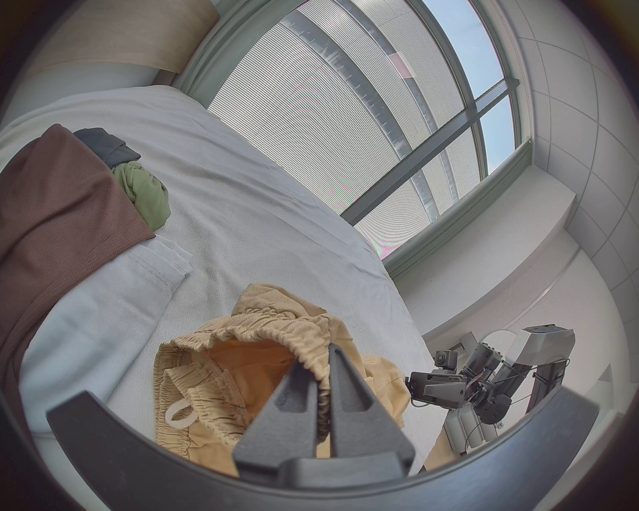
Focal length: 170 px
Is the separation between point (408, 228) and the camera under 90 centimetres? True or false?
false
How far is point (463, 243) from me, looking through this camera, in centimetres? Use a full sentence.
The estimated depth of point (463, 243) from the camera is 165.4 centimetres.
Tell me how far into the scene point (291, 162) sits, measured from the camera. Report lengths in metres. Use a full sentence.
Looking through the camera, point (291, 162) is about 1.122 metres away.
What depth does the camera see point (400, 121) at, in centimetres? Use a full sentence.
From where the picture was taken, point (400, 121) is about 105.2 centimetres away.
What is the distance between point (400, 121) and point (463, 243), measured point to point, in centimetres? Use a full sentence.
Between point (400, 121) and point (463, 243), the distance is 150.1 centimetres.
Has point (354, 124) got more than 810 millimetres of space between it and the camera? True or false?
true
